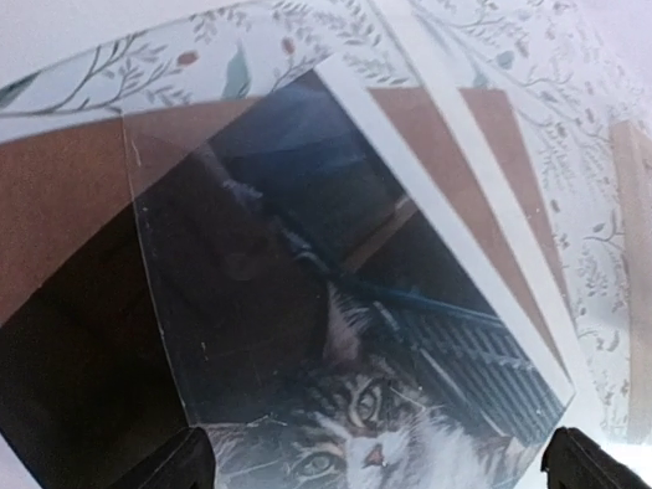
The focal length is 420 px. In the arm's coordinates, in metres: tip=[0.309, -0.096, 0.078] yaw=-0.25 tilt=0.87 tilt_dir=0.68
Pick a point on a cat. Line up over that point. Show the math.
Cat: pixel (353, 447)
Where the gripper would land: (272, 409)
Offset right in the image ~ 0.036 m
Offset up in the image ~ -0.020 m
Image right, in the arm's axes = (cos(yaw), sin(yaw)) = (cos(-0.25), sin(-0.25)) = (0.969, -0.247)
Image up, in the arm's axes = (-sin(yaw), cos(yaw)) = (0.247, 0.969)
Move = offset right * image right + offset up * image up = 0.036 * (0.969, -0.247) + (-0.020) * (0.247, 0.969) = (0.030, -0.028) m
Target = tip + move = (0.309, -0.096) + (0.030, -0.028) = (0.339, -0.124) m
Distance to move = sqrt(0.030**2 + (-0.028)**2) = 0.041 m
Already lined up (within 0.02 m)? 0.041 >= 0.02, so no
